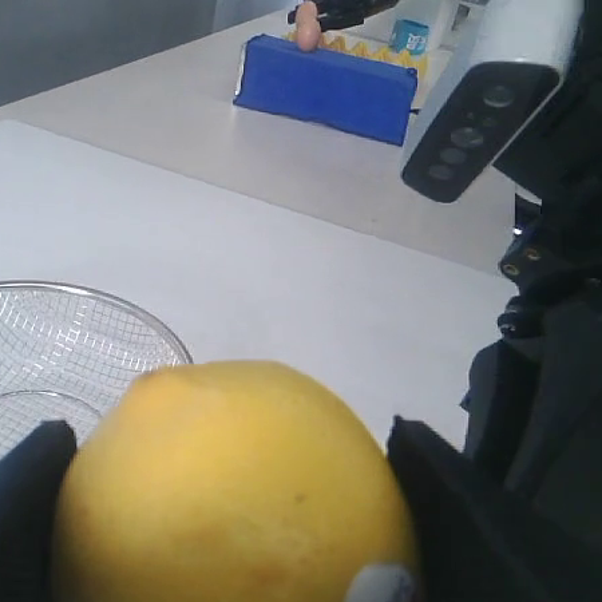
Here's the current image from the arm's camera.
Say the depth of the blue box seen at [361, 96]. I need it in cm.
Roughly 100.8 cm
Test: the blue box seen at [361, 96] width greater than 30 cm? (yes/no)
No
